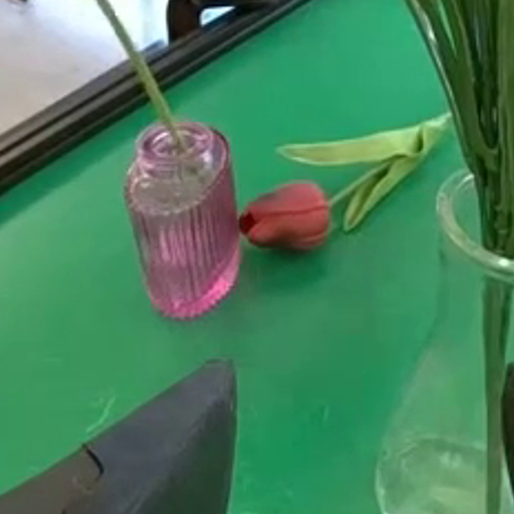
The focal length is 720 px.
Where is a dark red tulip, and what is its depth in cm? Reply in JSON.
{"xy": [291, 218], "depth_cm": 35.9}
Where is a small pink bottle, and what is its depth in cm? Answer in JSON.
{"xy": [182, 220], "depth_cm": 31.9}
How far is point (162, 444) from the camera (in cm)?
7.8
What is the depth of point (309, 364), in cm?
32.9
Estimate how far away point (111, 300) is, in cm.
36.0
